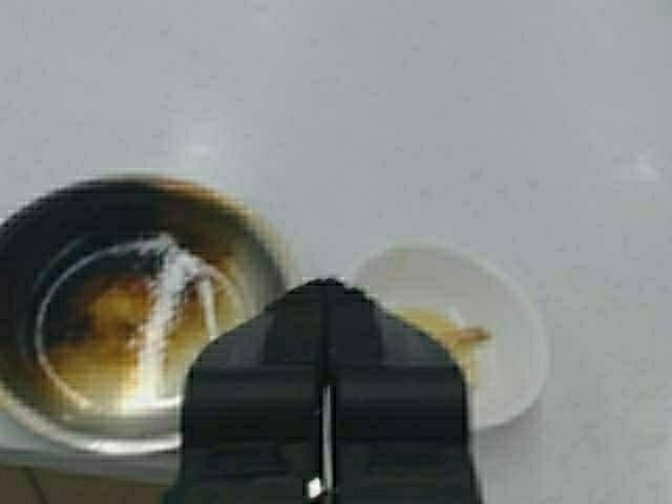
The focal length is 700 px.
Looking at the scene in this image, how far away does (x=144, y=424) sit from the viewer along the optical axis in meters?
0.43

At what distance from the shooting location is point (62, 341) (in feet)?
1.50
